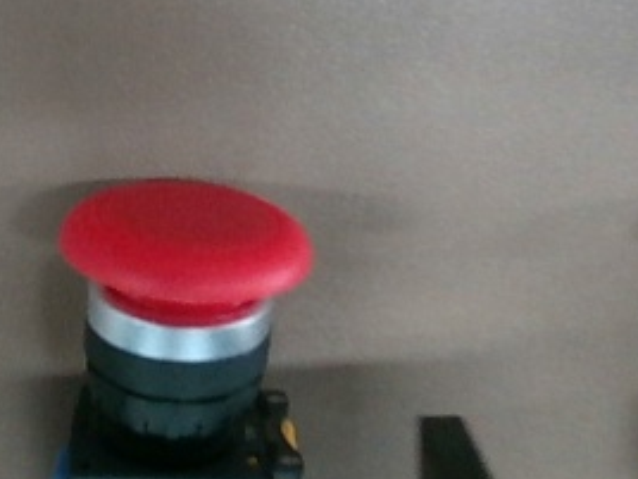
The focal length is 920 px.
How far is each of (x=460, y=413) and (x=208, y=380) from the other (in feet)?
0.192

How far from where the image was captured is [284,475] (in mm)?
151

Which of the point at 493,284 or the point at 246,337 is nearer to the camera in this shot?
the point at 246,337

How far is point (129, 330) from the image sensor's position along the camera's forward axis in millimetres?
135

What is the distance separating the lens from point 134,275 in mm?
131

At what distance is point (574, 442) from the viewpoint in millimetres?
183

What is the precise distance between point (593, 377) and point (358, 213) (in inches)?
2.21

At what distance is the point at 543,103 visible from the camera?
16.1cm

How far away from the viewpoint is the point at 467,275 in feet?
0.553

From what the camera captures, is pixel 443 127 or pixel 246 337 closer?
pixel 246 337

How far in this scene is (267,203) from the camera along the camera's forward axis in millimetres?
152

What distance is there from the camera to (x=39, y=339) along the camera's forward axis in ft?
0.522

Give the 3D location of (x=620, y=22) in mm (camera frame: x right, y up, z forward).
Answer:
(52, 37, 158)

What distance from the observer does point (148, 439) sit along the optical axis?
14.2 centimetres

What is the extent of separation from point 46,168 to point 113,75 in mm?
19

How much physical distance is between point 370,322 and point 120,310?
0.167 feet

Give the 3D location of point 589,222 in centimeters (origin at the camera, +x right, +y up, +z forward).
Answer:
(4.8, 0.3, 16.9)

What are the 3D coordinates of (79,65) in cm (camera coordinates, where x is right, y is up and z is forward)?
(-3.9, 2.8, 14.5)

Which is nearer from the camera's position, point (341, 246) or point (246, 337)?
point (246, 337)

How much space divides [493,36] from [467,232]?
0.113 feet
